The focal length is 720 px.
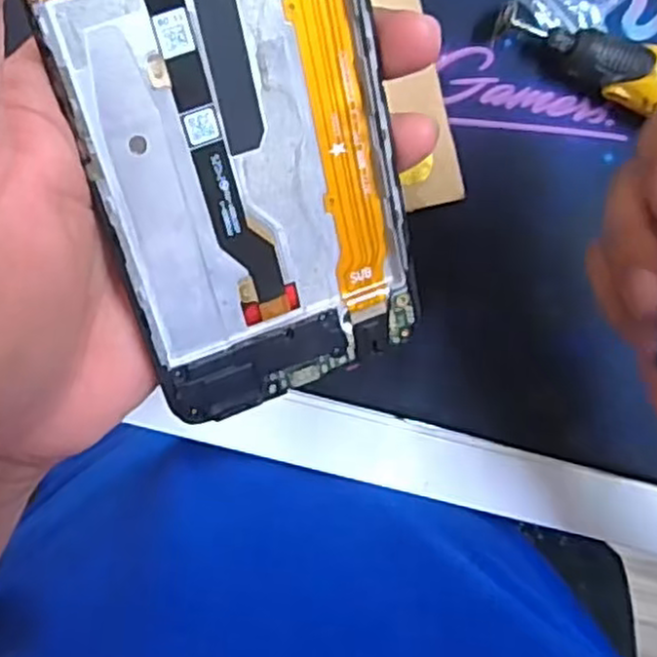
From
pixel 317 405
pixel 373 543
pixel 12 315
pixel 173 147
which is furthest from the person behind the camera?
pixel 317 405

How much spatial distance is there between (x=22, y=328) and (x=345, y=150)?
3.48 inches

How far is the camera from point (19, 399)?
6.11 inches

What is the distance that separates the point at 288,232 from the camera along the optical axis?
18.2 centimetres

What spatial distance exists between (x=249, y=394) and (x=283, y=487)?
0.340 ft

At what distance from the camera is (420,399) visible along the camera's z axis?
314 mm

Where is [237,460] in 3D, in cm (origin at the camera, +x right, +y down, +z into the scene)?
(-3.8, 5.4, 30.0)

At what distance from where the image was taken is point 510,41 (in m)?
0.310

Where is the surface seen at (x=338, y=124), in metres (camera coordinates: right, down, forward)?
(0.002, -0.050, 0.174)

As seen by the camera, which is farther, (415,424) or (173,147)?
(415,424)

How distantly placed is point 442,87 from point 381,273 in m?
0.141

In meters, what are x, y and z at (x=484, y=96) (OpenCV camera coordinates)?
(0.065, -0.099, 0.311)

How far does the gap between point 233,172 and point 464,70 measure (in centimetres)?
17.5

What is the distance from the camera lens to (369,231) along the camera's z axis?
19.1cm

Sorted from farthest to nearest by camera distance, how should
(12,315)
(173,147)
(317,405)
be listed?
(317,405), (173,147), (12,315)

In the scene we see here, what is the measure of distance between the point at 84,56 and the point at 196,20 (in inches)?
1.01

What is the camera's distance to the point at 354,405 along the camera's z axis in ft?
1.021

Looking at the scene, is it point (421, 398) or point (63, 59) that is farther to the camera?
point (421, 398)

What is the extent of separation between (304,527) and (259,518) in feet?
0.053

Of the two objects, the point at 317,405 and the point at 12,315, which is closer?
the point at 12,315

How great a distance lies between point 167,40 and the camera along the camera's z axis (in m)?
0.150

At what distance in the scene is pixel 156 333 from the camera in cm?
17.8

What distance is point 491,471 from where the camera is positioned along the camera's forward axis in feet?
1.072
